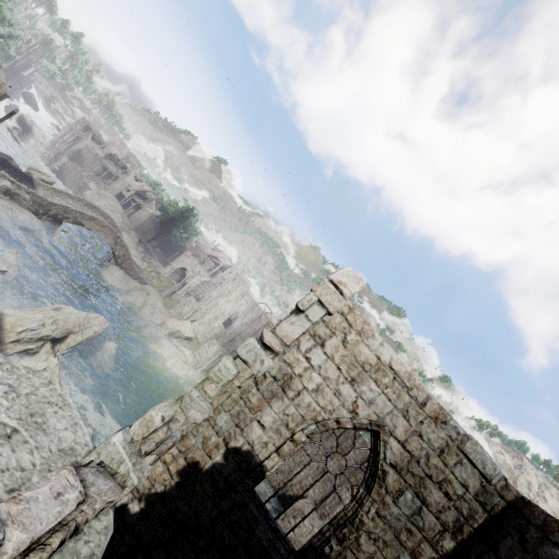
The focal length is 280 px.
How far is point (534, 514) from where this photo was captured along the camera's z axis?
200 inches

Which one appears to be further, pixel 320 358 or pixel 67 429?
pixel 320 358

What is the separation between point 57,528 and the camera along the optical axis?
2221 millimetres

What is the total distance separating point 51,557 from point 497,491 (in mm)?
7315

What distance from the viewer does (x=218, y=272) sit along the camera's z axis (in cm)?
6041

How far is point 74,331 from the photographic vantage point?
16641 mm

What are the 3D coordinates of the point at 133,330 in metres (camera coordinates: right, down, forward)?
(-15.81, 5.52, 30.20)

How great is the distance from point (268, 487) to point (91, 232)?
4301cm

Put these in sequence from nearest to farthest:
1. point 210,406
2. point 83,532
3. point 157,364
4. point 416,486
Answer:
1. point 83,532
2. point 210,406
3. point 416,486
4. point 157,364

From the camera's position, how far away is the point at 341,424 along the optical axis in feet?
19.5

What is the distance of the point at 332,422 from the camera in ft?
19.4

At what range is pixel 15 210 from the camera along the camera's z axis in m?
24.8

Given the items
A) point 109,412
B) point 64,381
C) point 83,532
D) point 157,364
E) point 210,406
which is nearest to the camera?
point 83,532

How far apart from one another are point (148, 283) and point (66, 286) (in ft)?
49.1

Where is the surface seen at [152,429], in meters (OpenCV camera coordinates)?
(-1.44, 1.70, 3.17)

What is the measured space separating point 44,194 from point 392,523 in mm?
38942

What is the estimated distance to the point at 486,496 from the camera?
5574 mm

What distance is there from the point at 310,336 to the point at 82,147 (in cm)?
9568

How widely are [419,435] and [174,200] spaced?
219 feet

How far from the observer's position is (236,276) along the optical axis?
58.9 m

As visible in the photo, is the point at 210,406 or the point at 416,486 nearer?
the point at 210,406

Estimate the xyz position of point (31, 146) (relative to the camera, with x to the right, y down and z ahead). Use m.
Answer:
(-46.31, -24.83, 52.09)

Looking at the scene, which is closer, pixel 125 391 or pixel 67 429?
pixel 67 429
